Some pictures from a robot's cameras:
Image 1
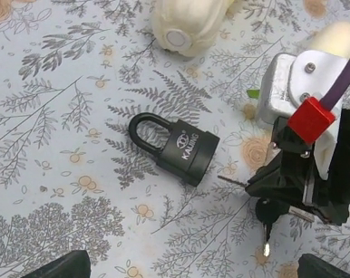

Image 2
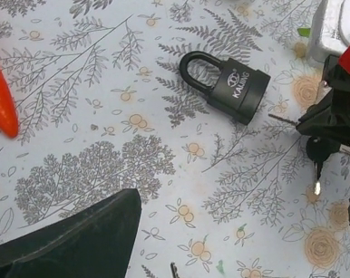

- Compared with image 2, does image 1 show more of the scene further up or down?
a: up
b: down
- a
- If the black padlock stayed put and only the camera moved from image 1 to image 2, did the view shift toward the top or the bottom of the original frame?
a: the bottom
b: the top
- a
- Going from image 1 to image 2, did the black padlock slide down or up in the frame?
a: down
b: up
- b
